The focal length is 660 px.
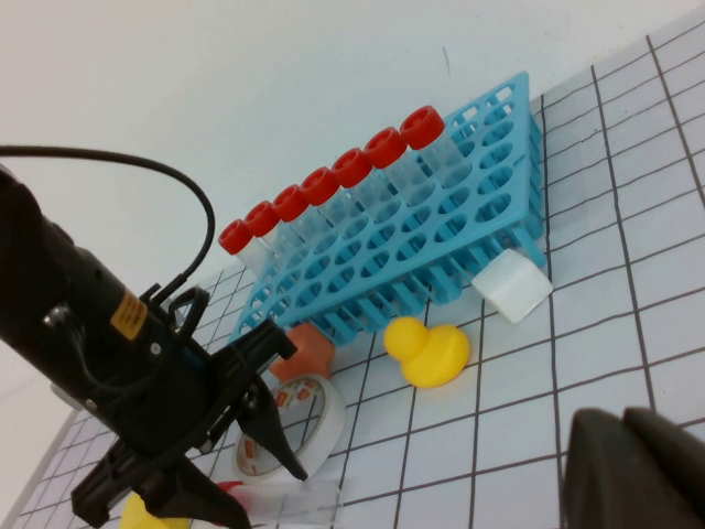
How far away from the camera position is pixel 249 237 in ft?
1.728

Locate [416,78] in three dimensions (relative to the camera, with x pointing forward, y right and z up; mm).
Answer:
(593, 65, 173)

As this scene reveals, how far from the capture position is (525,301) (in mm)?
396

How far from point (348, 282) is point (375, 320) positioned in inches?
1.32

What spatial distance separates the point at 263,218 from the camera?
1.698 feet

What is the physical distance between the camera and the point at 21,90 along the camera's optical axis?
0.684 meters

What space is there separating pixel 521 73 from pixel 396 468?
321 mm

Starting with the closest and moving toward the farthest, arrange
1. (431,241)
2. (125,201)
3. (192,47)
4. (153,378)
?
(153,378) < (431,241) < (192,47) < (125,201)

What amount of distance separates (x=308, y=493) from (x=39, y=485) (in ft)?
1.371

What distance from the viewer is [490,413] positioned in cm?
36.5

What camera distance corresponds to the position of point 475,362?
0.399 m

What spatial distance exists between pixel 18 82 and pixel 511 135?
504 mm

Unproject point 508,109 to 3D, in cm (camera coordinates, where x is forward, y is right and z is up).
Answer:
(50.5, 12.4, 12.4)

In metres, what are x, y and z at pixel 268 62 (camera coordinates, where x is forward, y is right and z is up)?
(0.611, -0.069, 0.193)

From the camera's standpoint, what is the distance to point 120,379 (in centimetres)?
32.4

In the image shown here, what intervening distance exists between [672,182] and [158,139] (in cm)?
49.0

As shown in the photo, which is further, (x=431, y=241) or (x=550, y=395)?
(x=431, y=241)

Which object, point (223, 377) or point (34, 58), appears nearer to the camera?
point (223, 377)

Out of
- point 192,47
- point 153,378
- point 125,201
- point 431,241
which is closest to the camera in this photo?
point 153,378

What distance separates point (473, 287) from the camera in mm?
414

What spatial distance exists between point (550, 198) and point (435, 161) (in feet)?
0.278

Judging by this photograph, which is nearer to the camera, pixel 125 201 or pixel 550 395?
pixel 550 395

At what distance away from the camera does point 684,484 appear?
0.088 metres
